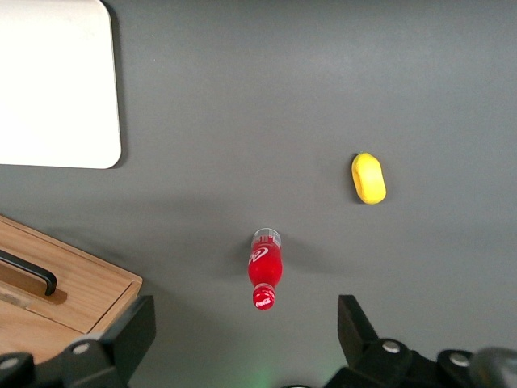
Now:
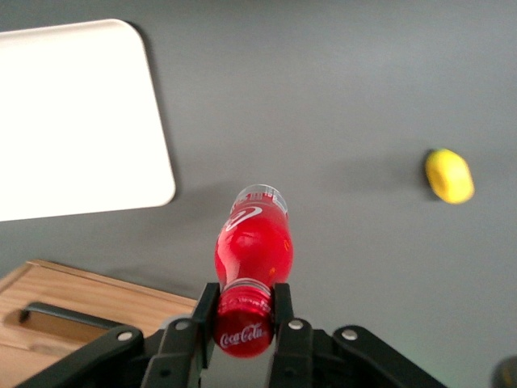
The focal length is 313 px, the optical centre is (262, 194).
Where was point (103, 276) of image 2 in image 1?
[41, 233]
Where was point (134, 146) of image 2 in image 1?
[90, 111]
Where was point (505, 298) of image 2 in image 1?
[422, 312]
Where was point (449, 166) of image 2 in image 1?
[366, 166]
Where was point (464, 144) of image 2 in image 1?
[386, 153]
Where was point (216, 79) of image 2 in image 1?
[171, 62]
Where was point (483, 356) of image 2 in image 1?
hidden
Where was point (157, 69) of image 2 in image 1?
[120, 45]
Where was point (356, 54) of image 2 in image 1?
[294, 58]
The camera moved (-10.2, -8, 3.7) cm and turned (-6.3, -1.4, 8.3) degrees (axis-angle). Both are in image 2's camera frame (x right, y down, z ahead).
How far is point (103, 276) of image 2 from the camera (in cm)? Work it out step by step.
Match in image 1: (41, 233)
Lens distortion: small
With the camera's turn undone = (41, 233) rotated by (6.3, 1.4, -8.3) degrees = (60, 228)
Parallax in y = 228 − 276 = -48 px
Pixels from centre = 228 − 194 = 34 px
Depth = (focal length × move down − pixels from centre × move ahead) / parallax = (313 × (-8) − 34 × 3.7) / (-48) = (-2504 − 125.8) / (-48) = -2629.8 / (-48) = 54.8 cm
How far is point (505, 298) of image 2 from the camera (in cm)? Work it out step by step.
Match in image 1: (422, 312)
Lens distortion: small
With the camera's turn undone = (422, 312) rotated by (6.3, 1.4, -8.3) degrees = (439, 251)
Parallax in x = 439 − 505 = -66 px
Pixels from centre = 439 − 262 = 177 px
Depth = (focal length × move right − pixels from centre × move ahead) / parallax = (313 × (-10.2) − 177 × 3.7) / (-66) = (-3192.6 − 654.9) / (-66) = -3847.5 / (-66) = 58.3 cm
